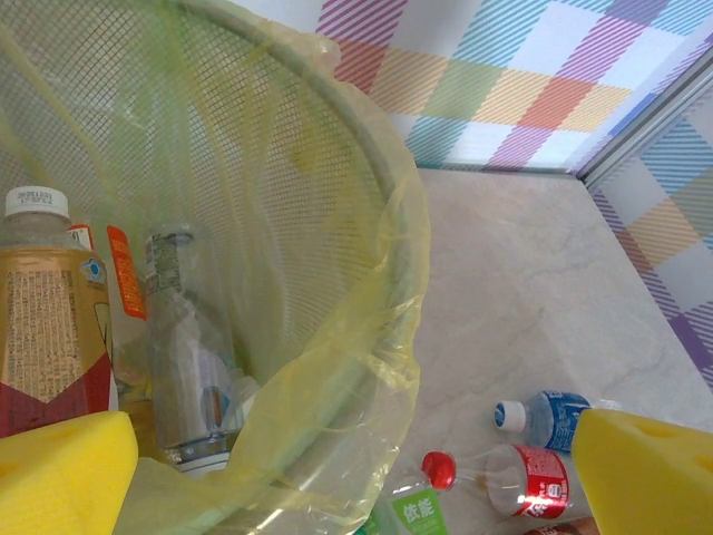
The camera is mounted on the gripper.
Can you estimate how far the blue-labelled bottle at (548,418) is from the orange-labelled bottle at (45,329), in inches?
roughly 17.1 inches

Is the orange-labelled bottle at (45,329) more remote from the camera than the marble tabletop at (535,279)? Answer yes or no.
no

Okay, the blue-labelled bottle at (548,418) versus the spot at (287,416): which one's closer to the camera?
The spot at (287,416) is closest.

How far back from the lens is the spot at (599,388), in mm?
About 550 millimetres.

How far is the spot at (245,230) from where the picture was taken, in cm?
That's 31.2 centimetres.

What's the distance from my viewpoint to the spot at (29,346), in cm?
The camera is 20.7 centimetres from the spot at (29,346).

